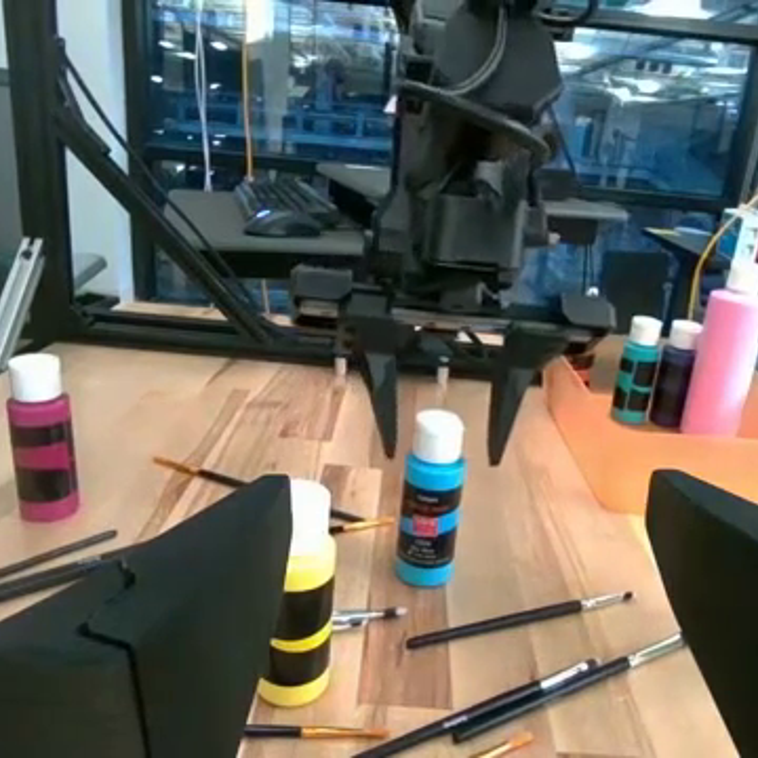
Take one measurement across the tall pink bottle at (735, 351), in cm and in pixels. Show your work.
True span: about 4.8 cm
Endpoints: (700, 343), (757, 357)
Span in pixels = sqrt((757 - 700)^2 + (357 - 343)^2) = 59 px
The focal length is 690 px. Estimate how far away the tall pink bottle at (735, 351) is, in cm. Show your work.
Distance = focal length * true span / span in pixels = 690 * 4.8 / 59 = 56.1 cm
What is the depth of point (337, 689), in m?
0.32
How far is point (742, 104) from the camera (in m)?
3.42
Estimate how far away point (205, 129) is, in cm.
323.5
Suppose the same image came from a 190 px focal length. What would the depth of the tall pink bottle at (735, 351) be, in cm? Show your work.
Distance = focal length * true span / span in pixels = 190 * 4.8 / 59 = 15.5 cm
